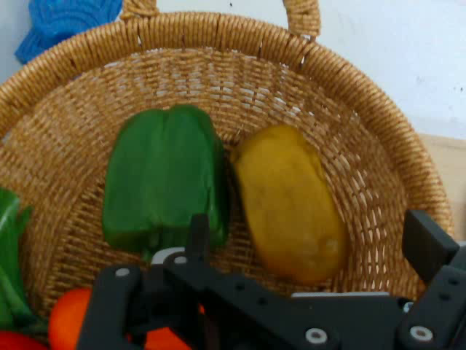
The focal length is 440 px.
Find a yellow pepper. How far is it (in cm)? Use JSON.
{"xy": [288, 200], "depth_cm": 23.1}
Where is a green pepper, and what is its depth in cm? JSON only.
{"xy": [163, 179], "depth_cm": 22.5}
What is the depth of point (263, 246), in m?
0.23
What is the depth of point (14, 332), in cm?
23.2
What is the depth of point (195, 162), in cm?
22.7
